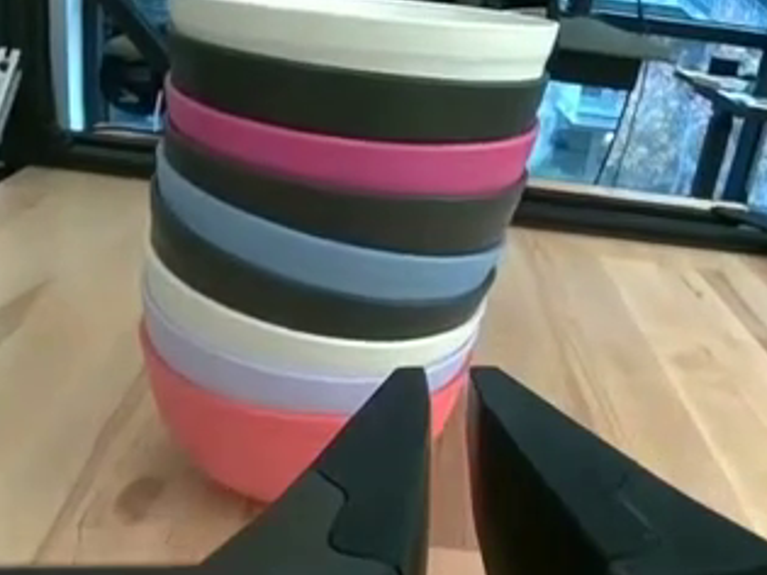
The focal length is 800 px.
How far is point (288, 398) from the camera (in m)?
0.294
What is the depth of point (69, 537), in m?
0.326
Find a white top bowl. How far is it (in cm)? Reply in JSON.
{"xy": [368, 32], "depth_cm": 24.2}
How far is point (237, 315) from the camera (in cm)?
28.4
